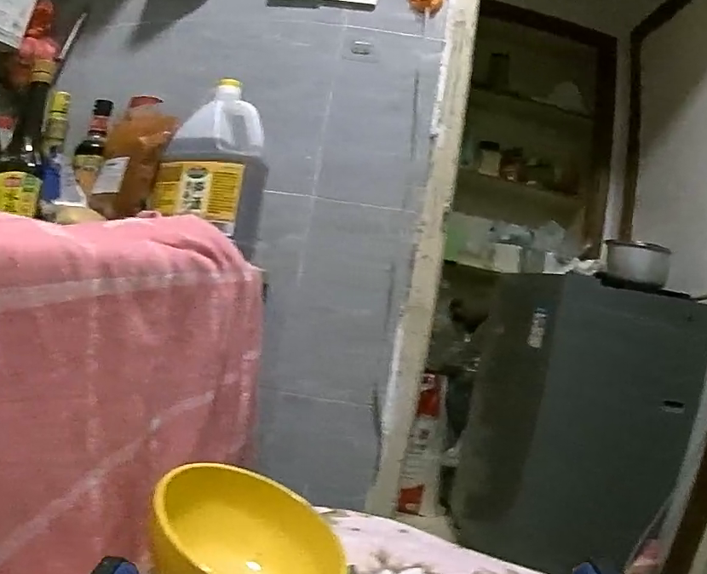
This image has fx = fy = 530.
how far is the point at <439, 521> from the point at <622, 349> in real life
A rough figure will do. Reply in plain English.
Measured point to point, the point at <622, 349> and the point at <439, 521> are 0.9 m apart.
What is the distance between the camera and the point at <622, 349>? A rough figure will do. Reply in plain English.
The distance between the lens and the point at <622, 349> is 1.1 m.
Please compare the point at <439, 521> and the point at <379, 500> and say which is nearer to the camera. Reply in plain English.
Weighing the point at <439, 521> against the point at <379, 500> for camera distance, the nearer is the point at <379, 500>.
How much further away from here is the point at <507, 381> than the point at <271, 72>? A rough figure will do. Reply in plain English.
The front-to-back separation from the point at <271, 72> back to the point at <507, 381> is 0.6 m.
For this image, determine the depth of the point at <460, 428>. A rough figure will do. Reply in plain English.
Judging by eye, the point at <460, 428> is 1.7 m from the camera.
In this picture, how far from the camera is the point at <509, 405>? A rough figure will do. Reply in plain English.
The camera depth at the point at <509, 405> is 1.3 m.
